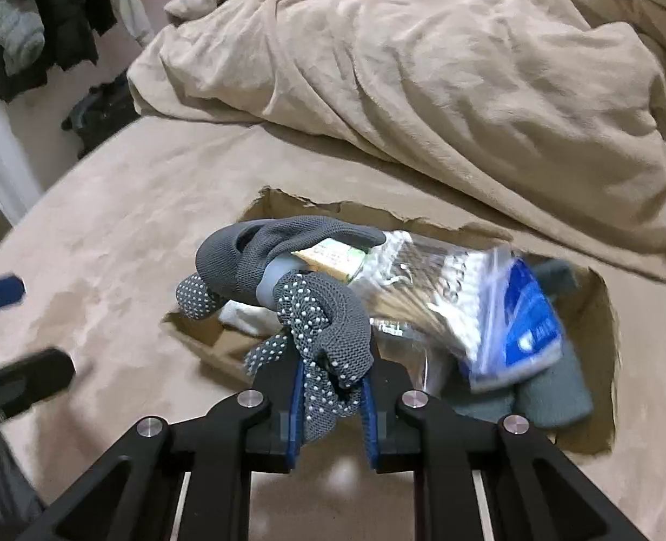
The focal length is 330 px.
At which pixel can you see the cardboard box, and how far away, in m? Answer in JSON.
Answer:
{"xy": [600, 305], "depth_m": 0.162}

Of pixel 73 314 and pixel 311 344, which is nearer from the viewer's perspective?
pixel 311 344

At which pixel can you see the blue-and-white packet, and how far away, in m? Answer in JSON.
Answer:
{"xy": [530, 321], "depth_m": 0.151}

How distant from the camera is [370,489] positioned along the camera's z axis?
164 millimetres

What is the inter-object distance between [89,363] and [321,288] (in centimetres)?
24.0

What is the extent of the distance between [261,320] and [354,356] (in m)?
0.132

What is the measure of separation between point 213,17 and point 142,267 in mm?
412

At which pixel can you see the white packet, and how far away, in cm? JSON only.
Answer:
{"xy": [241, 313], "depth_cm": 21.7}

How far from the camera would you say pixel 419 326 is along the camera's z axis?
6.29 inches

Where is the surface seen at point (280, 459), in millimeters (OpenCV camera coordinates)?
(-12, 43, 66)

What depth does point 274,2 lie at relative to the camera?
33.1cm

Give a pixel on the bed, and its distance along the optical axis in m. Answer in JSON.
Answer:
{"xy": [119, 218], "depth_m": 0.326}

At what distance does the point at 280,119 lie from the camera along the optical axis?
382 millimetres

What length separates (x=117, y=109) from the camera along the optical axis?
3.296ft

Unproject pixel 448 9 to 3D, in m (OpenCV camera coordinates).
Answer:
(0.135, -0.296, 0.277)

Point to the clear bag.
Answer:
[422, 282]

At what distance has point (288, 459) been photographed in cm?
6.7

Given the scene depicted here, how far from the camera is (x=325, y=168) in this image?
1.170ft

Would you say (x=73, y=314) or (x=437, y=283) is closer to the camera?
(x=437, y=283)

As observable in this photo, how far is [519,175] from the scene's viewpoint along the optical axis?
26.3cm

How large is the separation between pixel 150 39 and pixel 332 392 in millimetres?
1604

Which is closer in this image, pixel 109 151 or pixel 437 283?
pixel 437 283
